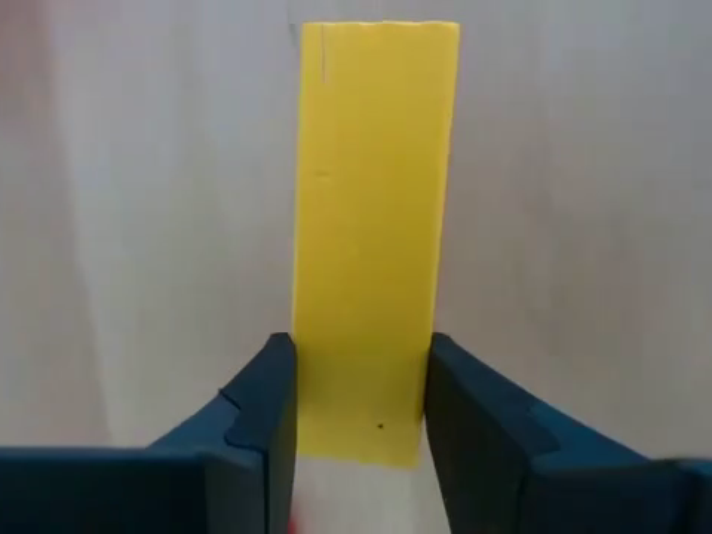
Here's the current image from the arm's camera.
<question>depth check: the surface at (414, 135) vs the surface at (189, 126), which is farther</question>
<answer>surface at (189, 126)</answer>
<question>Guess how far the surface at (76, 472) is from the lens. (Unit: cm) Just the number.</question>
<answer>3.3</answer>
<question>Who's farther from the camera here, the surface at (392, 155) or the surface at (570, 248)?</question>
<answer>surface at (570, 248)</answer>
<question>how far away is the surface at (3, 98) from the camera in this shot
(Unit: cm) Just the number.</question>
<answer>15.1</answer>
